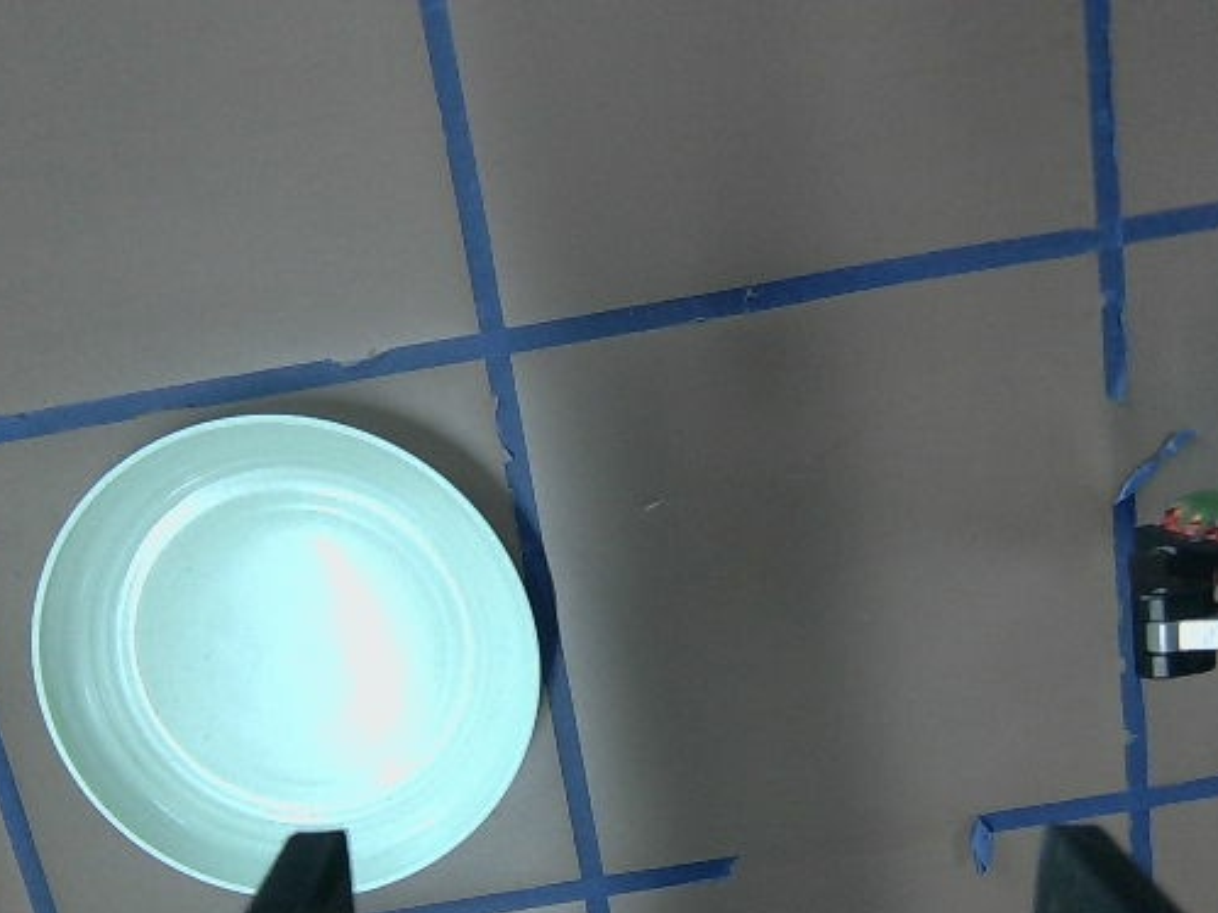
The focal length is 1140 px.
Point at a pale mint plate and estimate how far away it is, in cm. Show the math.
Position in the image: (284, 635)
Endpoints: (32, 653), (538, 653)
Size in pixels = 538 - 32 = 506 px
Real size ≈ 19.7 cm
Distance from the camera = focal length × real size / size in pixels = 1140 × 19.7 / 506 = 44.4 cm
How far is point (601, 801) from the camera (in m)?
0.49
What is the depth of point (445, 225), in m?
0.43
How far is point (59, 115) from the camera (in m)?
0.42
